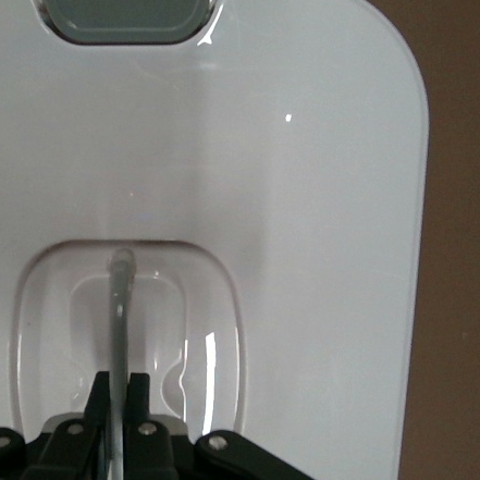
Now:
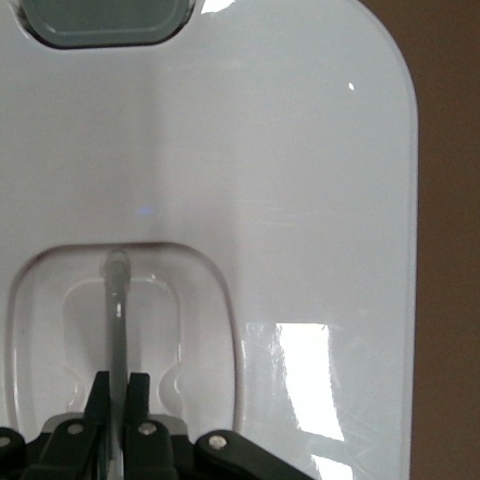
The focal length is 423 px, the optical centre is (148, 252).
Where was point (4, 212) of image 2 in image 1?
[21, 209]
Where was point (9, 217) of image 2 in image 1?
[24, 213]
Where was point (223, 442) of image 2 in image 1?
on the gripper
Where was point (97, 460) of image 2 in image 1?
on the gripper
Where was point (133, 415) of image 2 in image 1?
on the gripper
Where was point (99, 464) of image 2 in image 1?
on the gripper
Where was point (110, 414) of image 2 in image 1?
on the gripper
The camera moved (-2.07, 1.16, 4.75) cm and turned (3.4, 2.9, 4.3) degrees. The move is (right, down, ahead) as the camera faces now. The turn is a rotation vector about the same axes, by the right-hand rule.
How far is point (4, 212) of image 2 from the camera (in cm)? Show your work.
Same point in image 1: (21, 209)
Lens distortion: small
Corrected for the turn = (21, 209) rotated by (-3.4, -2.9, -4.3) degrees = (-4, 244)
Shift in y = 244 - 212 = 32 px
Pixels from centre = 244 - 252 = -8 px
Depth = (focal length · move down - pixels from centre · move ahead) / shift = (423 · 1.16 - (-8) · 4.75) / 32 = (490.68 - (-38)) / 32 = 528.68 / 32 = 16.5 cm
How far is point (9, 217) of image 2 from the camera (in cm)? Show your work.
Same point in image 1: (24, 213)
Lens distortion: small
Corrected for the turn = (24, 213) rotated by (-3.4, -2.9, -4.3) degrees = (-1, 248)
Shift in y = 248 - 217 = 31 px
Pixels from centre = 248 - 252 = -4 px
Depth = (focal length · move down - pixels from centre · move ahead) / shift = (423 · 1.16 - (-4) · 4.75) / 31 = (490.68 - (-19)) / 31 = 509.68 / 31 = 16.4 cm
